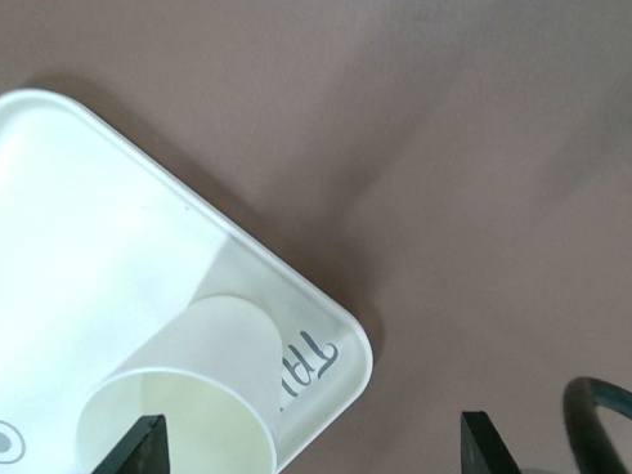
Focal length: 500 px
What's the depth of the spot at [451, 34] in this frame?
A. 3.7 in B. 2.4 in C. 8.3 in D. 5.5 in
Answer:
C
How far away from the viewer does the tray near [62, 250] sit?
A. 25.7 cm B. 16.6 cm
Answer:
A
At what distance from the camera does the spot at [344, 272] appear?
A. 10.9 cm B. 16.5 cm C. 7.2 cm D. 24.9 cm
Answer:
D
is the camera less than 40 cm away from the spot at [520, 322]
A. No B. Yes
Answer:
B
